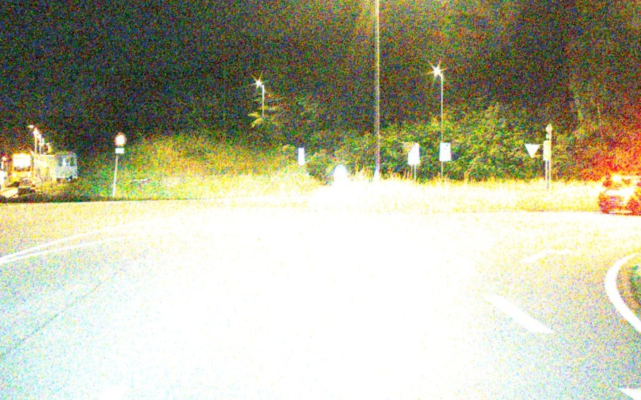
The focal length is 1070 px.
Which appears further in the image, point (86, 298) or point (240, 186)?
point (240, 186)

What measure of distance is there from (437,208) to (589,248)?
15.1 m

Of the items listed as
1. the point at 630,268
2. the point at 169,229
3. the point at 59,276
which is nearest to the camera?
the point at 59,276

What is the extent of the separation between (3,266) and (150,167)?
1285 inches

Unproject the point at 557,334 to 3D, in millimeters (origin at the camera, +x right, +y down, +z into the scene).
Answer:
(2326, 1258, 10549)

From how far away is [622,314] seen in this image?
1241cm

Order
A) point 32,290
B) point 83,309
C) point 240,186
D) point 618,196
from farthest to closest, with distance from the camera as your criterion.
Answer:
point 240,186 > point 618,196 > point 32,290 > point 83,309

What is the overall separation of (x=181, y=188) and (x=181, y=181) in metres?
0.57

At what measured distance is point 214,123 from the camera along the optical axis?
68497 mm

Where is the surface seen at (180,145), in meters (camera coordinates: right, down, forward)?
(-6.75, -2.48, 51.43)

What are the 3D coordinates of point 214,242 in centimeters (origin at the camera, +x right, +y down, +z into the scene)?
(-210, 80, 2125)

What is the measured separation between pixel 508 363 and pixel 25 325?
448 cm

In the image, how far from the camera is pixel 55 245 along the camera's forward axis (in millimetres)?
19094

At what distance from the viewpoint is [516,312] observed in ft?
40.3

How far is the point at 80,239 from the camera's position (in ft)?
68.7

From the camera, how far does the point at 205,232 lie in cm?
2436

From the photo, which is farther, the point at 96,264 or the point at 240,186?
the point at 240,186

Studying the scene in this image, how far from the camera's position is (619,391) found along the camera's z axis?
7.65 metres

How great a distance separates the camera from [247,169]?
5512cm

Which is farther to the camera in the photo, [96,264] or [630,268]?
[630,268]

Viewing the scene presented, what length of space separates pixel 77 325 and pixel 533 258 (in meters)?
12.6

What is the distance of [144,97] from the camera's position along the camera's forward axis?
2655 inches

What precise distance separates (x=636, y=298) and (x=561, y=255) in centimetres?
749
